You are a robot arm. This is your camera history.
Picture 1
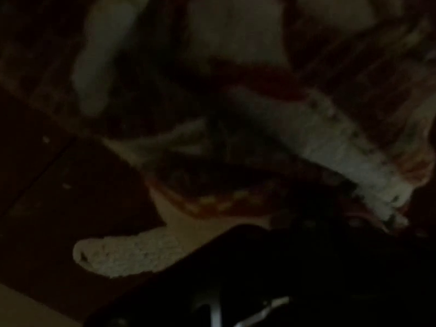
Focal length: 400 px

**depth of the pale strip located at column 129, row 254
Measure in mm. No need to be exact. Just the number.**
298

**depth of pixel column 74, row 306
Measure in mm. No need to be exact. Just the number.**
398

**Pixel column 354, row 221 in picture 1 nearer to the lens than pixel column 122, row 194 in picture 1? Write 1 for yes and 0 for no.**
1

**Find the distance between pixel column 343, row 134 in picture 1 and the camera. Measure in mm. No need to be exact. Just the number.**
124

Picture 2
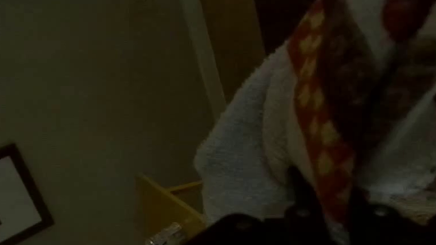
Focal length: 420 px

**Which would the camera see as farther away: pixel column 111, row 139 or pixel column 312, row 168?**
pixel column 111, row 139

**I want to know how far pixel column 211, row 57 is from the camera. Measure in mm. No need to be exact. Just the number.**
1927

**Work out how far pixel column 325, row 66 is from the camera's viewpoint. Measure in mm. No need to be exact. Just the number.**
137

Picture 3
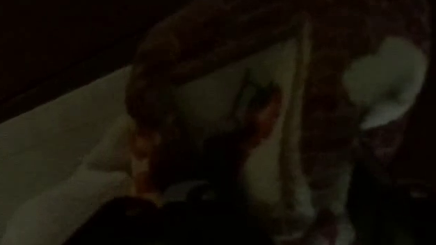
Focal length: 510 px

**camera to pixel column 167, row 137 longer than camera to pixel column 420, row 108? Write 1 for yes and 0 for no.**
0

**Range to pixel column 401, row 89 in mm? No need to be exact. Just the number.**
134

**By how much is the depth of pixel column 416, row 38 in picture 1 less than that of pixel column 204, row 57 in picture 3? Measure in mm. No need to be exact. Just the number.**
29

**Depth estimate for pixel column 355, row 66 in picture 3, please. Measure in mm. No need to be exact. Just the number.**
129

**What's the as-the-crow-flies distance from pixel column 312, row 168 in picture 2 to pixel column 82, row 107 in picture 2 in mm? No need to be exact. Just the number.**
1546

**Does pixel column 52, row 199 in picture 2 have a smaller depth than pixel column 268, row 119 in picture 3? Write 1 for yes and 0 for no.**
0

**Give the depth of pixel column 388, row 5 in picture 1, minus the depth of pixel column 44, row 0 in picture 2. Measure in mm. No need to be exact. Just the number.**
-1398

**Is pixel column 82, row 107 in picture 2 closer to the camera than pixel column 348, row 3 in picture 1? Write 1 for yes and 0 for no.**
0

